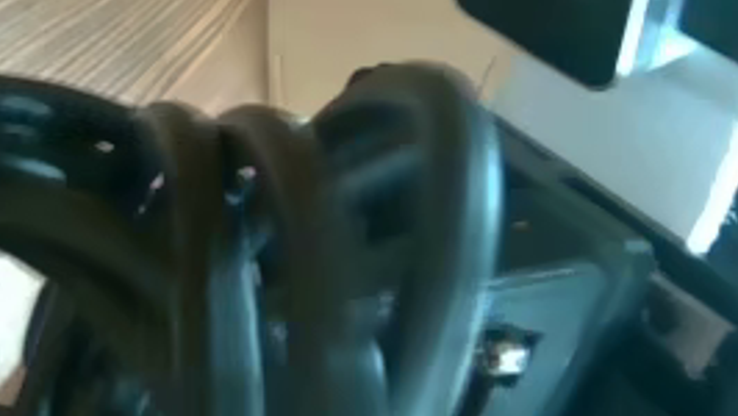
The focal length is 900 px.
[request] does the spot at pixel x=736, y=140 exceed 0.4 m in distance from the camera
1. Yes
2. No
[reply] 2. No
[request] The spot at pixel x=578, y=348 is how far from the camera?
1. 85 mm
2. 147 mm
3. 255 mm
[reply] 2. 147 mm
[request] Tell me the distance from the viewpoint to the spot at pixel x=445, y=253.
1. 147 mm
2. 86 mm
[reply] 2. 86 mm
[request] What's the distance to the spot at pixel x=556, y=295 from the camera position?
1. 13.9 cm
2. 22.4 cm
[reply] 1. 13.9 cm
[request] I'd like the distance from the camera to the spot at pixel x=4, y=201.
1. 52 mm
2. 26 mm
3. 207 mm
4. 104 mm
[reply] 4. 104 mm
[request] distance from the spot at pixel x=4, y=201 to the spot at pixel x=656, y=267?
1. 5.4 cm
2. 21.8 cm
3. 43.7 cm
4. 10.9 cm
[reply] 4. 10.9 cm
